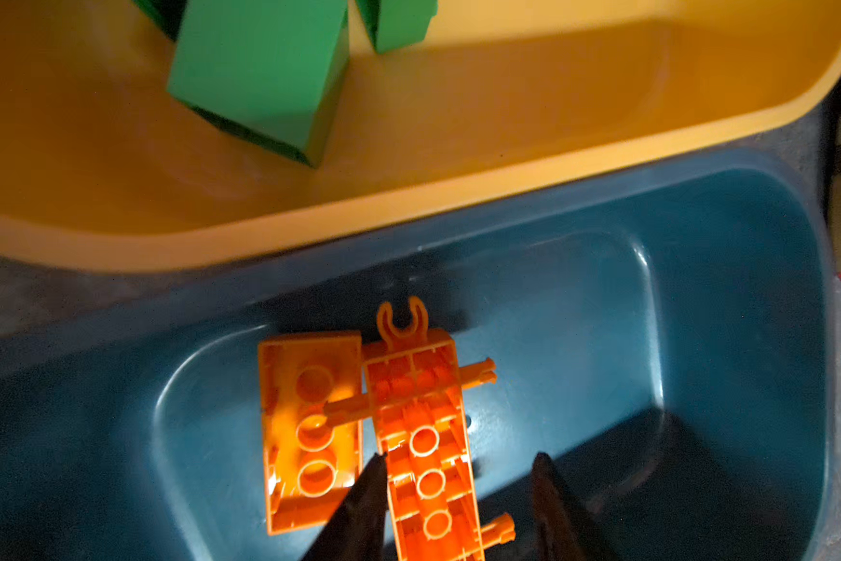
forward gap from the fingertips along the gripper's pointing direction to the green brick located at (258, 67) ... 3.2 cm
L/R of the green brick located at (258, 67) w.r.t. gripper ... left
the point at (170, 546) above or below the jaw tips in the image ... below
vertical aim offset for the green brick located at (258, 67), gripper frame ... up by 9.7 cm
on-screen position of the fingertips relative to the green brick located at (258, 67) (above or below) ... below
